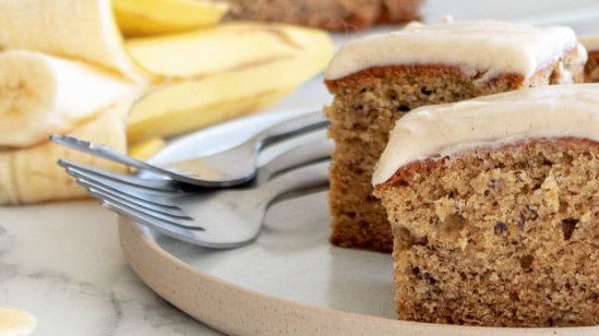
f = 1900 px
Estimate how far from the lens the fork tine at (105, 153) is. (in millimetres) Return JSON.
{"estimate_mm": 426}

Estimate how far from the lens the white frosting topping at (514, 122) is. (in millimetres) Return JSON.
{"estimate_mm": 390}

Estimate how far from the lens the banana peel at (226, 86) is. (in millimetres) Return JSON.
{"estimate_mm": 510}

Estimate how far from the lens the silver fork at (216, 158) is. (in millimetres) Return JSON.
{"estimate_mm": 462}

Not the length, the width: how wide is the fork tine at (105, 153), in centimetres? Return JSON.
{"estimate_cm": 0.3}

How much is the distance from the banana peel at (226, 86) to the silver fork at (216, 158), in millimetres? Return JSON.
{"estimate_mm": 51}

